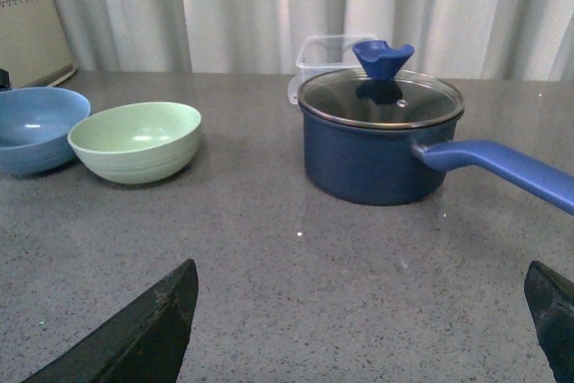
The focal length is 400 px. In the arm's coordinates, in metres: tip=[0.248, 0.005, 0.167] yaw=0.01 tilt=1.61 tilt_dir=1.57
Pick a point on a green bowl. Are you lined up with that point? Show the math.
Green bowl: at (136, 153)
Spot straight below the gripper: below the picture
Offset right in the picture ≈ -0.182 m
Offset up in the picture ≈ 0.264 m
Picture right, in the arm's axes = (cos(yaw), sin(yaw)) = (cos(0.01), sin(0.01)) = (1.000, 0.010)
Picture up, in the arm's axes = (-sin(yaw), cos(yaw)) = (-0.010, 1.000)
Move = offset right × picture right + offset up × picture up = -0.182 × (1.000, 0.010) + 0.264 × (-0.010, 1.000) = (-0.185, 0.262) m
Target = tip + move = (0.248, 0.005) + (-0.185, 0.262) = (0.063, 0.267) m
Distance to move = √((-0.185)² + 0.262²) = 0.321 m
Lined up (within 0.02 m)? 0.321 ≥ 0.02, so no
